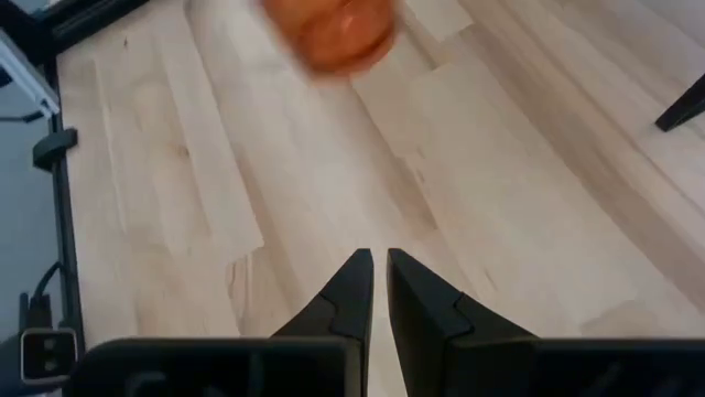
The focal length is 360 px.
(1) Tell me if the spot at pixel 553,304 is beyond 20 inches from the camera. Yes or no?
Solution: No.
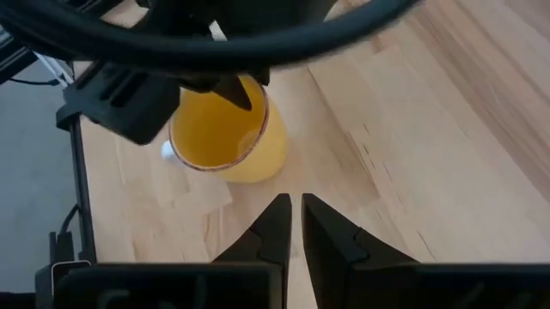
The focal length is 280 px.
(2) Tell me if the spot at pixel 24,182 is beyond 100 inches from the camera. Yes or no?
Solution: No.
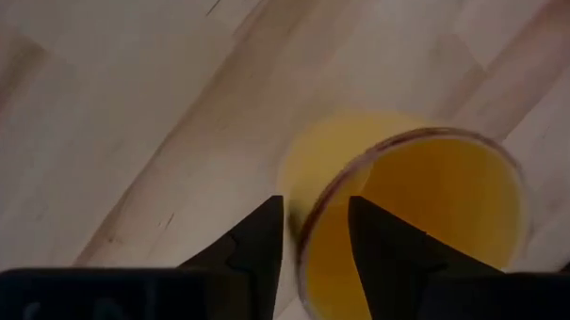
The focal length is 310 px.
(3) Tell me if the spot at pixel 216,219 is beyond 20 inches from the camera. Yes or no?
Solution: No.
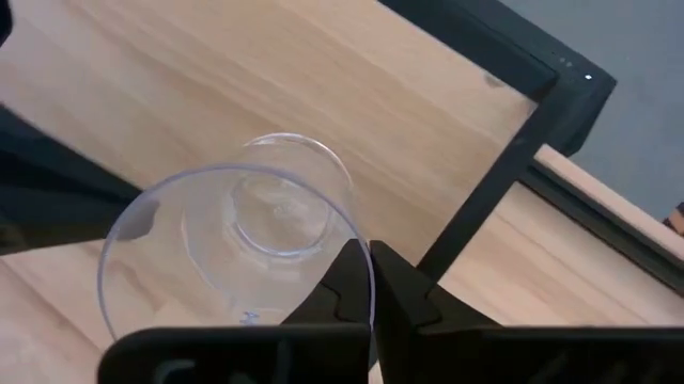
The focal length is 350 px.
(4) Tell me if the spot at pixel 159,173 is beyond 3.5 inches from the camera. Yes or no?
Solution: Yes.
